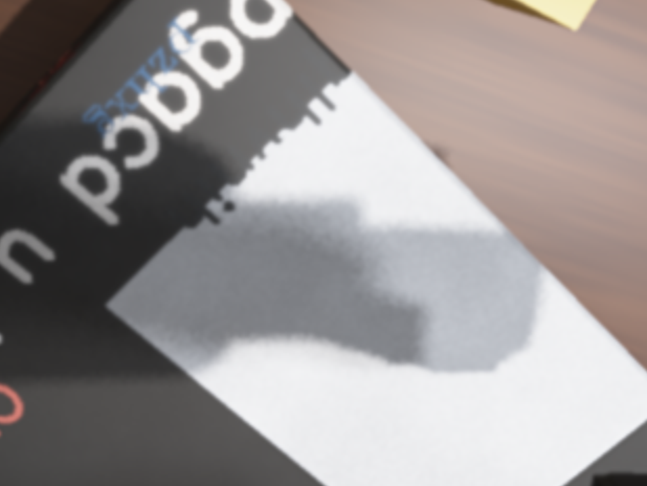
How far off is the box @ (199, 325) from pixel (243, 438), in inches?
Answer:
0.9 inches
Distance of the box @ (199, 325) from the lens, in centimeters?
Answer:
12.6 centimeters
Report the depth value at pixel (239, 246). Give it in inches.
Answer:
4.8 inches
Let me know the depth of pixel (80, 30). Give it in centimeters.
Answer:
13.1 centimeters
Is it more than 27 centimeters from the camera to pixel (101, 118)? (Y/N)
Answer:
N
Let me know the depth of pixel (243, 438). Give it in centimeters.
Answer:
13.5 centimeters
